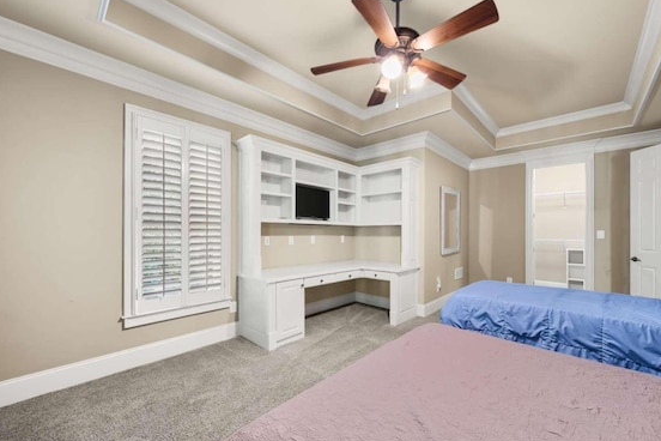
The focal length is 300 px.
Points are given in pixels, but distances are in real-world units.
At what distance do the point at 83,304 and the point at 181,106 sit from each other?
1.92 metres

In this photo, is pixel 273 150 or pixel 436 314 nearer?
pixel 273 150

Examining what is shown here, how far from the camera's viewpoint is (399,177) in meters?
4.40

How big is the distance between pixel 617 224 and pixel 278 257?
471cm

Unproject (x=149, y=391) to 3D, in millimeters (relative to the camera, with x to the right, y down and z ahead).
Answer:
(-1332, 1261, 2160)

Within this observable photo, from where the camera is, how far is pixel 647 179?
349 cm

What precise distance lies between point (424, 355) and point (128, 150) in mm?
2754

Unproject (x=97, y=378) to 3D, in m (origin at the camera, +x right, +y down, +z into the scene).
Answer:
(-1.84, 1.25, 2.33)

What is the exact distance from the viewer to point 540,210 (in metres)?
5.77

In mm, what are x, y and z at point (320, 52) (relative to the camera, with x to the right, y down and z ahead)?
(-86, -1494, 2708)

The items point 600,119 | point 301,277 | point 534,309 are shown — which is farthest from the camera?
point 600,119

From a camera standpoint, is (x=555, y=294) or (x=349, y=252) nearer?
(x=555, y=294)

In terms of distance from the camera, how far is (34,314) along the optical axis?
2.13 meters

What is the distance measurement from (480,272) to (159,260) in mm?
4995

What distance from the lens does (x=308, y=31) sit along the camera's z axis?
2455 mm

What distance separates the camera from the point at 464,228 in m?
5.27

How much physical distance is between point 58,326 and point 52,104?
164cm

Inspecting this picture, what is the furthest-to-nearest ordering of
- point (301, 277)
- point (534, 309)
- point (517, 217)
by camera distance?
1. point (517, 217)
2. point (301, 277)
3. point (534, 309)

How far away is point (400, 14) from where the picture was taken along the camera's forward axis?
2302 mm

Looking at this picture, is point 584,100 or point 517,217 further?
point 517,217

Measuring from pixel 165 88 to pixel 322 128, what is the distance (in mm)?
1793

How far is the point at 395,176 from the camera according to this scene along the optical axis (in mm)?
4443

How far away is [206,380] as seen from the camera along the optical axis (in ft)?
7.59
